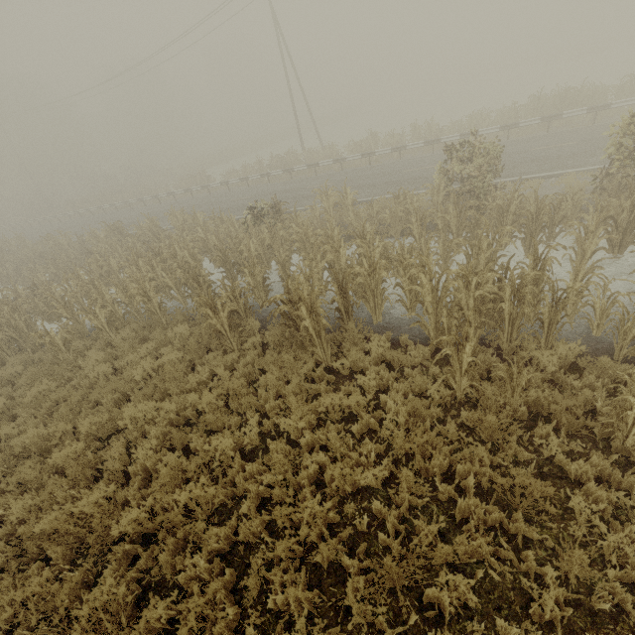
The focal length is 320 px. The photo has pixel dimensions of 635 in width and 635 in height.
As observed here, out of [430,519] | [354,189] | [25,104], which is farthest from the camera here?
[25,104]

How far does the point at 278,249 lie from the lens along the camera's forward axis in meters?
10.6

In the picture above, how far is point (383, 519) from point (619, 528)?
262 cm

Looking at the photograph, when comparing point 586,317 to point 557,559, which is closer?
point 557,559

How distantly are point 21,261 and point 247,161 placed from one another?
34.2 metres

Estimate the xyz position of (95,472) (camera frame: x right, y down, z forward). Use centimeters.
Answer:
(-418, 293, 599)

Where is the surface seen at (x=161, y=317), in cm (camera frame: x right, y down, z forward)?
(-488, -2, 991)

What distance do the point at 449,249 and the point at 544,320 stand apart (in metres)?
3.61

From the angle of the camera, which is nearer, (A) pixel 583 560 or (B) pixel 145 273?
(A) pixel 583 560

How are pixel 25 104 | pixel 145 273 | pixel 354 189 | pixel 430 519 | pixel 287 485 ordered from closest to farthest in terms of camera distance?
pixel 430 519
pixel 287 485
pixel 145 273
pixel 354 189
pixel 25 104

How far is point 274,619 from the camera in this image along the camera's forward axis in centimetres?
380

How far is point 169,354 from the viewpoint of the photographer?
7805 mm

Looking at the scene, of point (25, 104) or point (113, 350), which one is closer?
point (113, 350)

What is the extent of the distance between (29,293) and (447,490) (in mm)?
17286

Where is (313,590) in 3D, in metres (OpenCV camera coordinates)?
(-0.06, 3.38, 3.93)

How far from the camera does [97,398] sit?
7.54 meters

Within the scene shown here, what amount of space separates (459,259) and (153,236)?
44.4ft

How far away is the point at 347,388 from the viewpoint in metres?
6.25

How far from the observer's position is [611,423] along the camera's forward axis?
14.5 ft

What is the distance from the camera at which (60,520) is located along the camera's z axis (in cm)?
492
